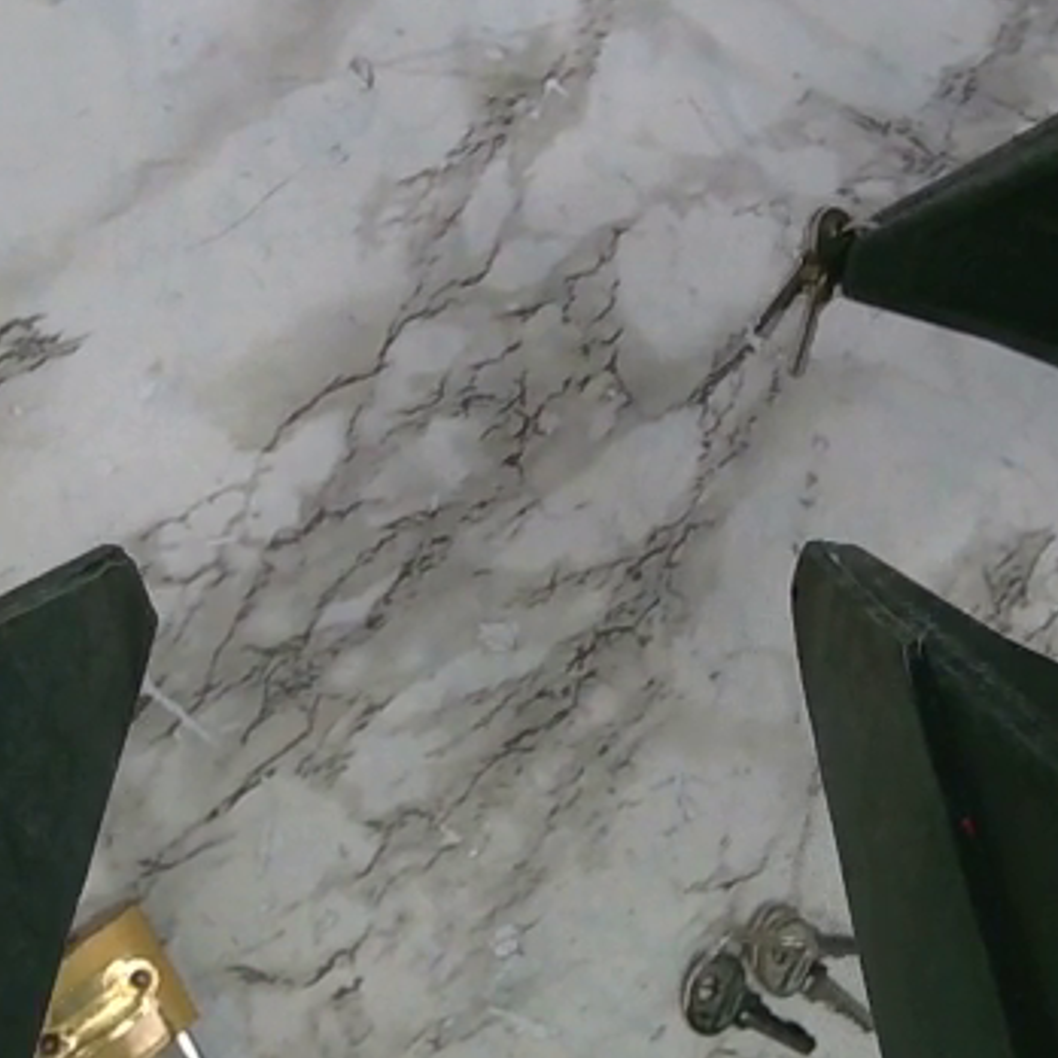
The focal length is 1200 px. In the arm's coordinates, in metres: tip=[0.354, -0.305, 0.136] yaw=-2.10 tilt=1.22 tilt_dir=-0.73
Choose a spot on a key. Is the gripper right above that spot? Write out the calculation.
Key: at (719, 1001)
Spot straight below the gripper: (213, 662)
Error right in the picture ≈ 0.129 m
Error up in the picture ≈ -0.076 m
Picture right, in the arm's axes = (cos(yaw), sin(yaw)) = (cos(-2.10), sin(-2.10)) = (-0.505, -0.863)
Picture up, in the arm's axes = (-sin(yaw), cos(yaw)) = (0.863, -0.505)
Move = error right × picture right + error up × picture up = 0.129 × (-0.505, -0.863) + (-0.076) × (0.863, -0.505) = (-0.131, -0.073) m
Target = tip + move = (0.354, -0.305) + (-0.131, -0.073) = (0.223, -0.378) m
Length of the move = √((-0.131)² + (-0.073)²) = 0.150 m
Lined up (within 0.02 m)? 0.150 ≥ 0.02, so no
